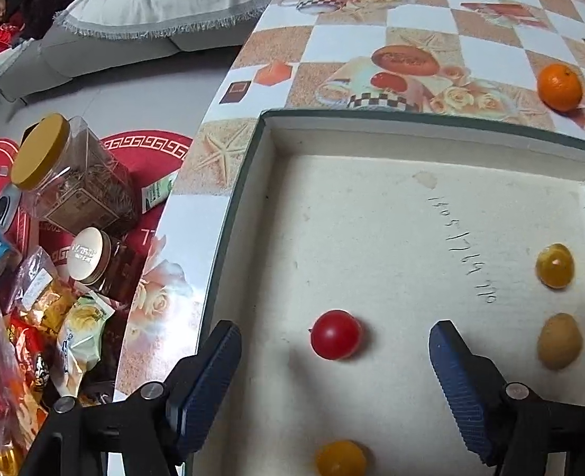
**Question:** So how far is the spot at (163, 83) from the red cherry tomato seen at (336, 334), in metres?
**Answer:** Roughly 1.386 m.

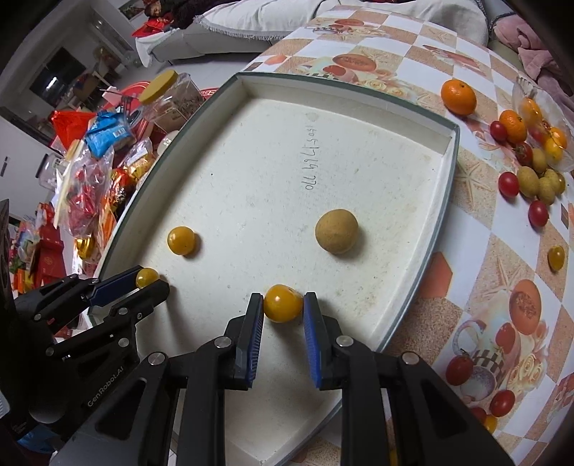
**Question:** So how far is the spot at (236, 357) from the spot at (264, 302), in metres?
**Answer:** Roughly 0.049 m.

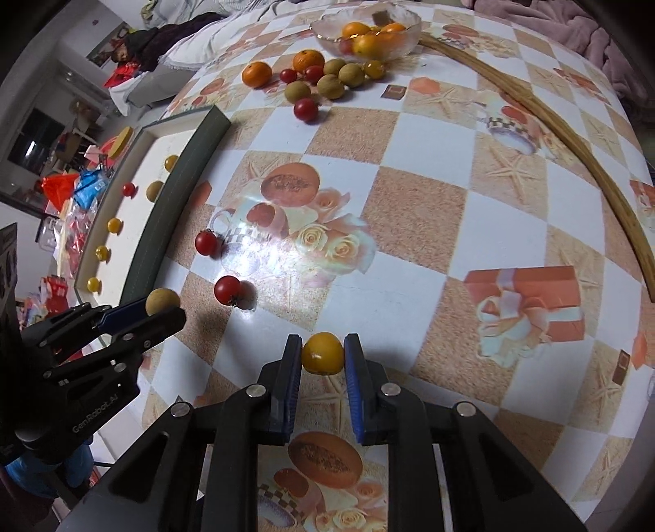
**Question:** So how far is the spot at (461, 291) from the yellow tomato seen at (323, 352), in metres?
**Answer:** Roughly 0.090 m.

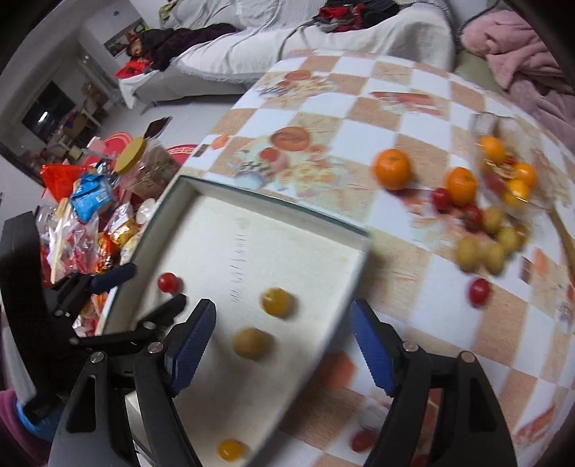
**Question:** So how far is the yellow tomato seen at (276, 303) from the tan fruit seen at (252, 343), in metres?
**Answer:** Roughly 0.035 m.

